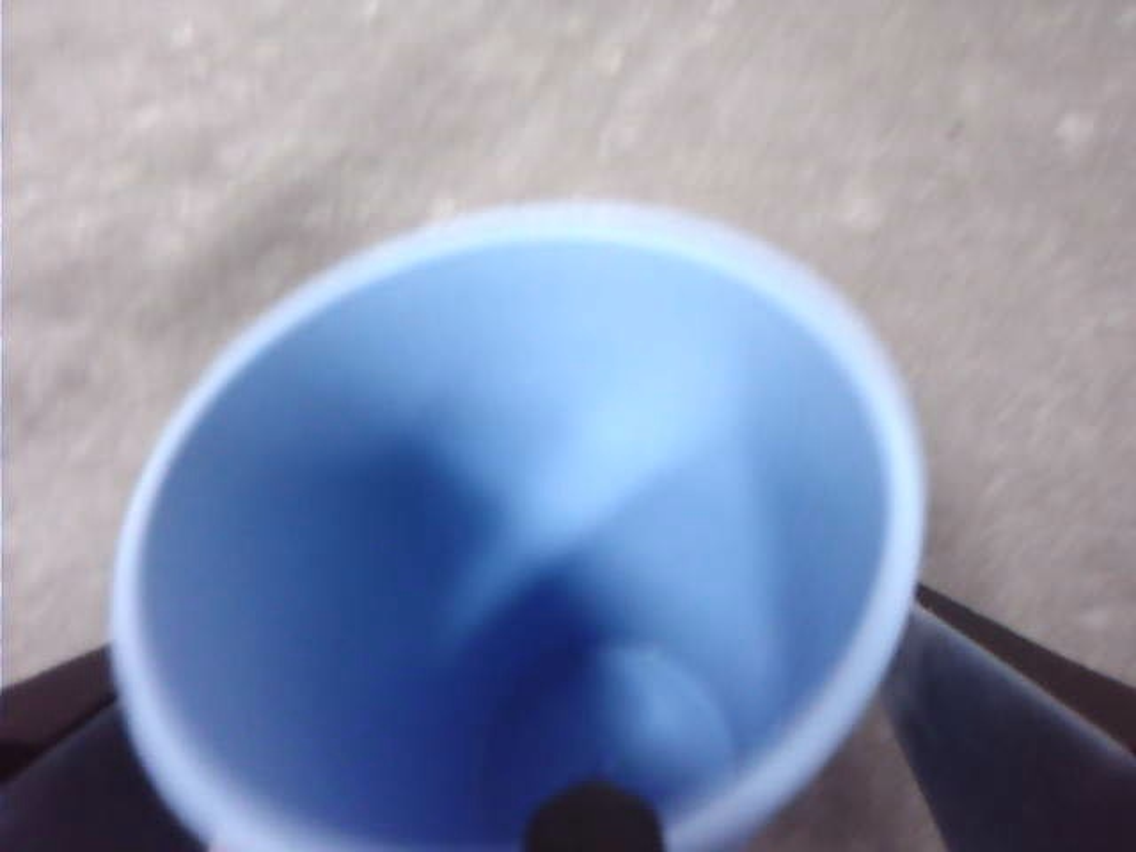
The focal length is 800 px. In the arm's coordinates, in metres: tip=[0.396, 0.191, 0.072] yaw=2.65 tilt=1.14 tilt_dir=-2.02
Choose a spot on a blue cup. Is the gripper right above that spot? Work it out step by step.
Blue cup: at (542, 506)
Spot straight below the gripper: (598, 696)
Offset right in the image ≈ -0.008 m
Offset up in the image ≈ 0.014 m
Image right, in the arm's axes = (cos(yaw), sin(yaw)) = (cos(2.65), sin(2.65)) = (-0.882, 0.472)
Image up, in the arm's axes = (-sin(yaw), cos(yaw)) = (-0.472, -0.882)
Move = offset right × image right + offset up × image up = -0.008 × (-0.882, 0.472) + 0.014 × (-0.472, -0.882) = (0.000, -0.016) m
Target = tip + move = (0.396, 0.191) + (0.000, -0.016) = (0.396, 0.175) m
Distance to move = √(0.000² + (-0.016)²) = 0.016 m
Lined up (within 0.02 m)? 0.016 < 0.02, so yes
